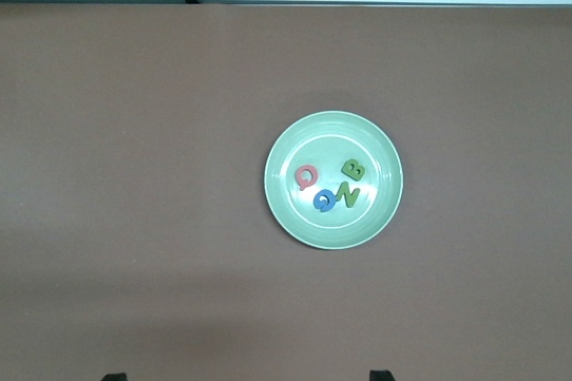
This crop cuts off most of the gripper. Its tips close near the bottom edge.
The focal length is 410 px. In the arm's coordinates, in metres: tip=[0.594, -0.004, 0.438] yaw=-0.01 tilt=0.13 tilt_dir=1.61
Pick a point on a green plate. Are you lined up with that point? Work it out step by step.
Green plate: at (284, 201)
Where the gripper would land: (268, 275)
Error right in the image ≈ 0.026 m
Error up in the image ≈ 0.108 m
Image right, in the arm's axes = (cos(yaw), sin(yaw)) = (cos(-0.01), sin(-0.01)) = (1.000, -0.010)
Image up, in the arm's axes = (-sin(yaw), cos(yaw)) = (0.010, 1.000)
Move = error right · image right + error up · image up = 0.026 · (1.000, -0.010) + 0.108 · (0.010, 1.000) = (0.027, 0.108) m
New position = tip + move = (0.594, -0.004) + (0.027, 0.108) = (0.621, 0.104) m
Length of the move = √(0.027² + 0.108²) = 0.111 m
Lined up (within 0.02 m)? 0.111 ≥ 0.02, so no
